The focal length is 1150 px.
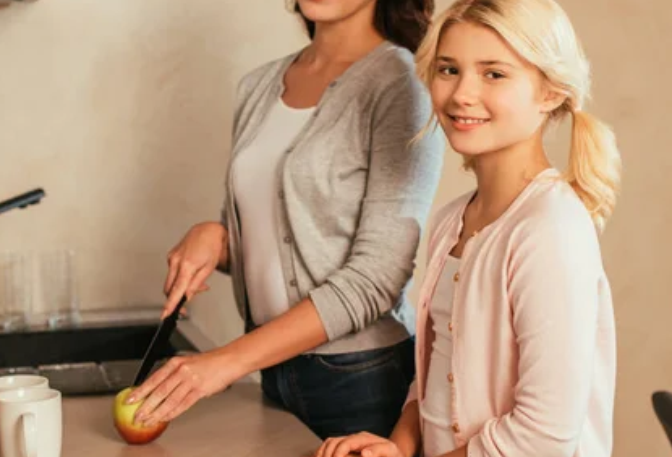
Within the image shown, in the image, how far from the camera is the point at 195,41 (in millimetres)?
2370

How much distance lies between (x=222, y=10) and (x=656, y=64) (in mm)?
988

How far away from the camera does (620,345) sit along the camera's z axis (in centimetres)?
268

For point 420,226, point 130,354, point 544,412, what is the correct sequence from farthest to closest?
point 130,354 > point 420,226 > point 544,412

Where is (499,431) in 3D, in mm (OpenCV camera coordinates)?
(183, 228, 1307)

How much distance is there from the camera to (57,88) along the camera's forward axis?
2.30 meters

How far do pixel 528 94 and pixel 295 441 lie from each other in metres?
0.54

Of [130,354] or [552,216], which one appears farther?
[130,354]

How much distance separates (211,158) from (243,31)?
0.27 m

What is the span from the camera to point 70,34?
7.53ft

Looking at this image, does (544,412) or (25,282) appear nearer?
(544,412)

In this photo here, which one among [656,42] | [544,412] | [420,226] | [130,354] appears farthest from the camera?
[656,42]

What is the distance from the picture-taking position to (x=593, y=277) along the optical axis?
1303 millimetres

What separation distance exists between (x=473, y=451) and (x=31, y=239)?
50.5 inches

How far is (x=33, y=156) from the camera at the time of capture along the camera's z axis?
7.56 ft

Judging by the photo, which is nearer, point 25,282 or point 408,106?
point 408,106

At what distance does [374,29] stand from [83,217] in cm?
86

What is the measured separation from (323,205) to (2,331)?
81cm

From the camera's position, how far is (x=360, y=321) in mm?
1619

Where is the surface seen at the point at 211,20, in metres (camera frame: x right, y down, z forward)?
(-0.26, -0.43, 2.37)

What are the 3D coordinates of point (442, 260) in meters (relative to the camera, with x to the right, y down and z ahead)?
(0.14, 0.04, 1.48)

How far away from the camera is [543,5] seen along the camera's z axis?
1.39 metres

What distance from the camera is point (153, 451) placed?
57.7 inches
